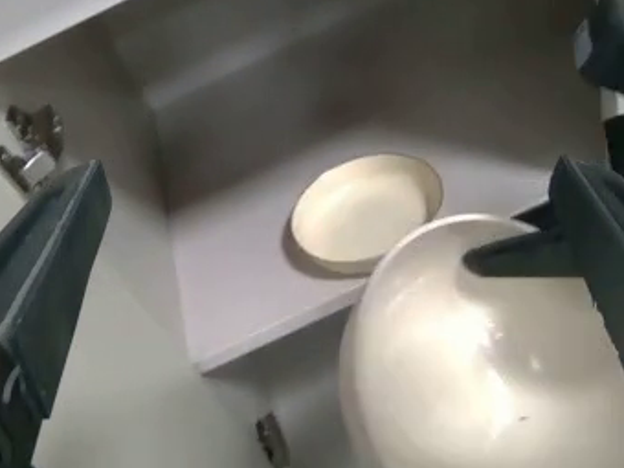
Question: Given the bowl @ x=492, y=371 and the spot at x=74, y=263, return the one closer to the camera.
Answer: It looks like the spot at x=74, y=263 is nearer.

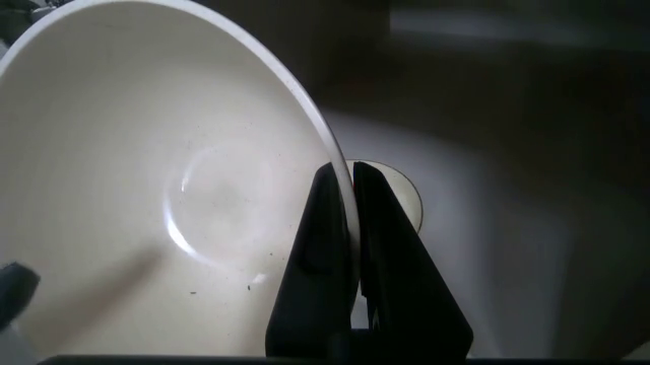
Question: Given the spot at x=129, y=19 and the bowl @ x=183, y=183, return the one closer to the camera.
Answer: It looks like the spot at x=129, y=19 is nearer.

